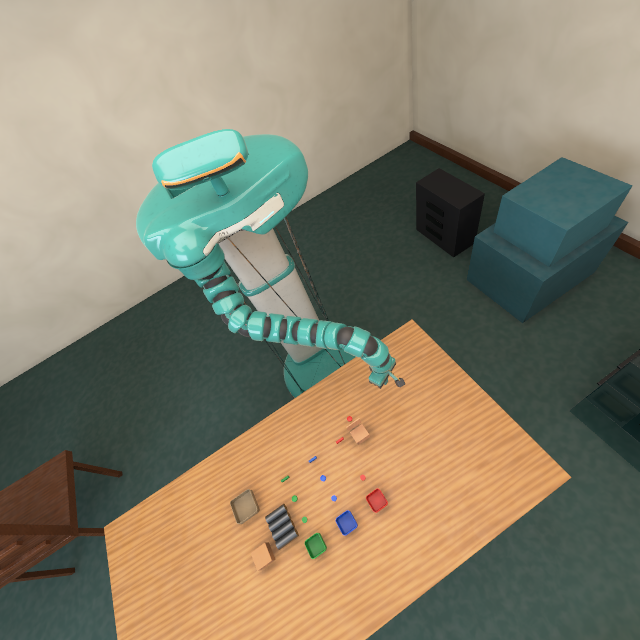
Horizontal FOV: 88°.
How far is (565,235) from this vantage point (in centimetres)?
168.1

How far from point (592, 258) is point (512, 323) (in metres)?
0.584

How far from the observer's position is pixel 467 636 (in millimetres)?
1493

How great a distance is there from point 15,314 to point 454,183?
3.663m

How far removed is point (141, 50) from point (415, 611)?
352.6cm

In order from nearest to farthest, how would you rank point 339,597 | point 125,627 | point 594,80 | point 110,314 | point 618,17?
point 339,597 → point 125,627 → point 618,17 → point 594,80 → point 110,314

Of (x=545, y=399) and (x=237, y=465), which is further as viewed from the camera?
(x=545, y=399)

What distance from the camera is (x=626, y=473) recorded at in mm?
1661

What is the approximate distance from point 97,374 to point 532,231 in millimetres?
3453

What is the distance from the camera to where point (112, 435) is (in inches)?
99.25

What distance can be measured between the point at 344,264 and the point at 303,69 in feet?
5.156

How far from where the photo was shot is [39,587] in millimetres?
2059

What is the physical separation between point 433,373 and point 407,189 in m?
2.373

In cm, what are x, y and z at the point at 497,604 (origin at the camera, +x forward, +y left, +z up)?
(152.4, -82.2, -131.8)

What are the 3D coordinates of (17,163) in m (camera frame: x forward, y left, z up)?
(2.142, 1.969, 1.019)

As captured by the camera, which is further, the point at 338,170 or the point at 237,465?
the point at 338,170

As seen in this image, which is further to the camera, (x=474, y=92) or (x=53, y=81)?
(x=474, y=92)

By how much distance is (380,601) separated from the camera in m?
1.035

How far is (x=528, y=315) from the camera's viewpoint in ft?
7.041

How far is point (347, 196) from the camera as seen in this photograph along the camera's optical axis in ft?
11.002

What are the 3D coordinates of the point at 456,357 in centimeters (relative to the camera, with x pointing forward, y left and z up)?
(219.0, -90.8, -25.0)

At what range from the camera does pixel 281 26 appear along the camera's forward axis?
7.766ft

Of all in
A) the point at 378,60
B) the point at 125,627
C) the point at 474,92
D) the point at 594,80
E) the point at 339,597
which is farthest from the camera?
the point at 378,60
